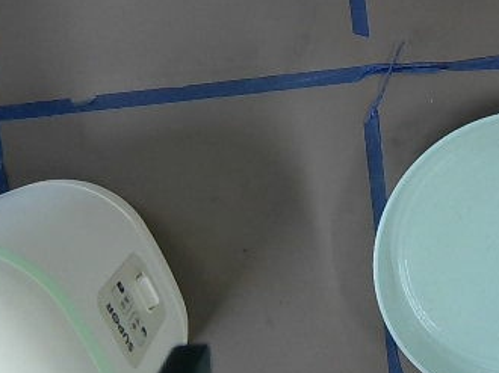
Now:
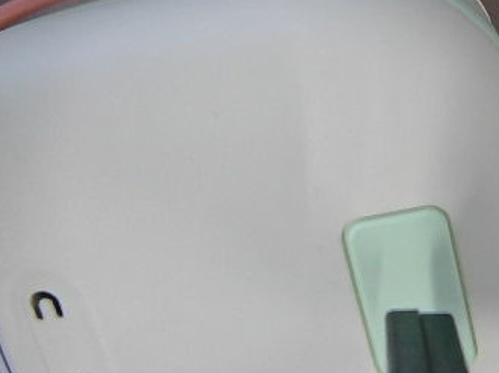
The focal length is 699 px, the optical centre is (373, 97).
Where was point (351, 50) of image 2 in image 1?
out of view
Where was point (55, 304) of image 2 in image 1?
out of view
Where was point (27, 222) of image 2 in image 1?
out of view
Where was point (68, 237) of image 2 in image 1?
out of view
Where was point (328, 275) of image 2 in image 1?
out of view
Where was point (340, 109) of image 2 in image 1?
out of view
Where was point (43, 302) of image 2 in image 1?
out of view
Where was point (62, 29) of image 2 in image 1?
out of view
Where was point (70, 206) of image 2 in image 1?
out of view
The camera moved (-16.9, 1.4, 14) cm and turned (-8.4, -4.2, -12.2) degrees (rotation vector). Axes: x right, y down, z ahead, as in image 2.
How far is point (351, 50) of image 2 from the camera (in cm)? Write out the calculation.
In image 1: out of view, so can't triangulate
Estimated depth ≈ 16.0 cm
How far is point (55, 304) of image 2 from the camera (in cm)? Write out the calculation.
In image 1: out of view, so can't triangulate
Estimated depth ≈ 17.7 cm
